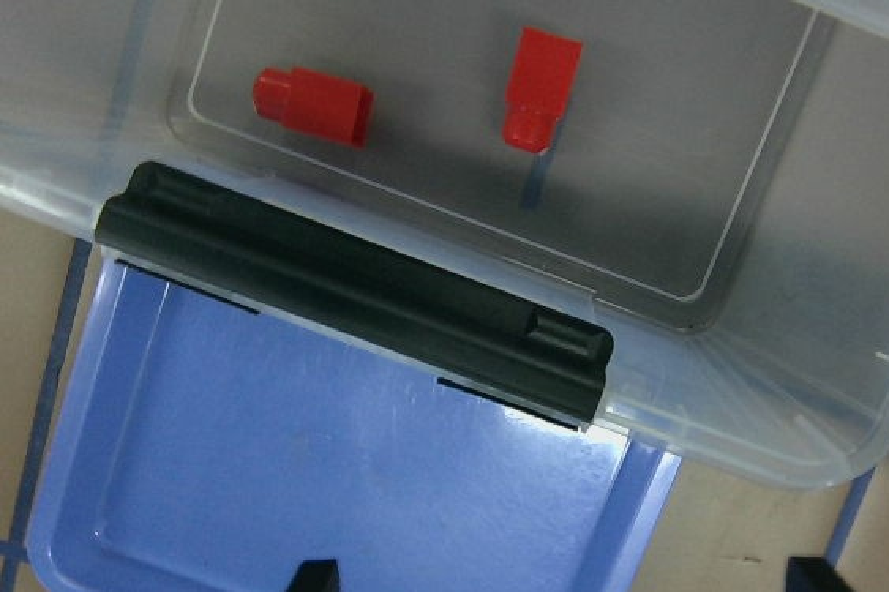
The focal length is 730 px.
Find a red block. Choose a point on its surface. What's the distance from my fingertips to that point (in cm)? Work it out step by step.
Where the fingertips would meet: at (566, 567), depth ≈ 16.0 cm
Red block: at (327, 106), depth ≈ 37.0 cm
Ahead = object depth − fingertip depth = 37.0 − 16.0 = 21.0 cm
Right of the fingertips ≈ -10.5 cm
Down from the fingertips ≈ -15.7 cm
Straight-line distance = √(ahead² + right² + down²) = √(21.0² + (-10.5)² + (-15.7)²) = 28.2 cm
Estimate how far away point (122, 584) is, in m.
0.418
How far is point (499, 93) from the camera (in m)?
0.401
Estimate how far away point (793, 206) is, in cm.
38.1
